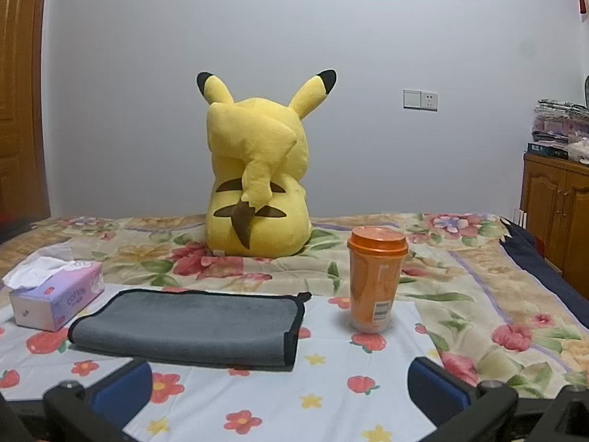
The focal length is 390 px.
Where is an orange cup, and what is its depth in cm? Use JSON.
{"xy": [377, 249], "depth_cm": 47.1}
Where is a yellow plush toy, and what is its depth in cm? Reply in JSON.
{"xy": [258, 216], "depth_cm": 79.9}
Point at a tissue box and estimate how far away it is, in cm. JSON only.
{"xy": [48, 306], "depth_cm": 47.4}
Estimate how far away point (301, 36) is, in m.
1.548
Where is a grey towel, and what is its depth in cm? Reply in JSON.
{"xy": [188, 327], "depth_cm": 50.1}
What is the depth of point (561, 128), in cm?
133.2
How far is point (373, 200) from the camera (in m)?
1.806
